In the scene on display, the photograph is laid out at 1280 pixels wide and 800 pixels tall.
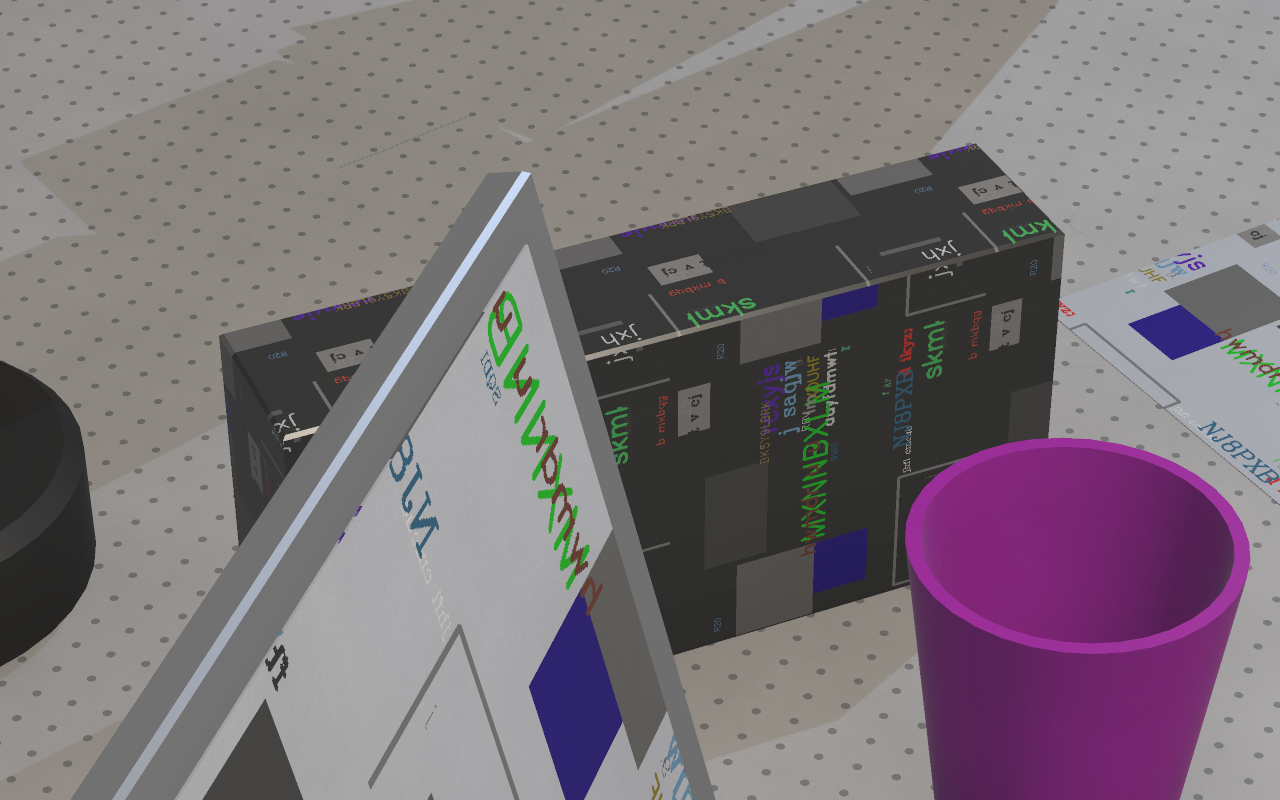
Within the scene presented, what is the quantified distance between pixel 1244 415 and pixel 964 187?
0.389ft

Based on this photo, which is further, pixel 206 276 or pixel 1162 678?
pixel 206 276

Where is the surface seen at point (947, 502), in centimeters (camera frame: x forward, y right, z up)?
(69.2, 6.1, -2.0)

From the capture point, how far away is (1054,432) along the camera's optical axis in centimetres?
83.1

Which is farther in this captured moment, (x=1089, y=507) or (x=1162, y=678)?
(x=1089, y=507)

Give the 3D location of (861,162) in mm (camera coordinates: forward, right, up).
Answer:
(927, 59, 63)

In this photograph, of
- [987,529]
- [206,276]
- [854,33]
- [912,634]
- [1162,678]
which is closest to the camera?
[1162,678]

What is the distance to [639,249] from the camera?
73.9 cm

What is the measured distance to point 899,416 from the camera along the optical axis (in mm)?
754

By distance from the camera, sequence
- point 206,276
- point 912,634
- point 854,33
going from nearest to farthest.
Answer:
point 912,634, point 206,276, point 854,33

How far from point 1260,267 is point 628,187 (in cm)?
16.5

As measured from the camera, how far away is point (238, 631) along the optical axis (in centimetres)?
47.6

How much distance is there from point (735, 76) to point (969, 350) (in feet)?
0.750

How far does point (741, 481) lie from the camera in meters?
0.745

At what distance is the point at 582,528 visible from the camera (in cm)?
58.1

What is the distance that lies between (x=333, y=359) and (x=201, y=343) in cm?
16.1

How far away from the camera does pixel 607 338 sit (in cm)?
71.3

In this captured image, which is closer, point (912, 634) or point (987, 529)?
point (987, 529)

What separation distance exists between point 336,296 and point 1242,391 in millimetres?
225

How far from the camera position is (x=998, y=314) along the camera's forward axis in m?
0.749

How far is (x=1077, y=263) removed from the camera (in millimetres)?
888

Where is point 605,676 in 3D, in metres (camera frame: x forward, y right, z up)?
(0.589, -0.006, -0.047)

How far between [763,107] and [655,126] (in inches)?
1.21
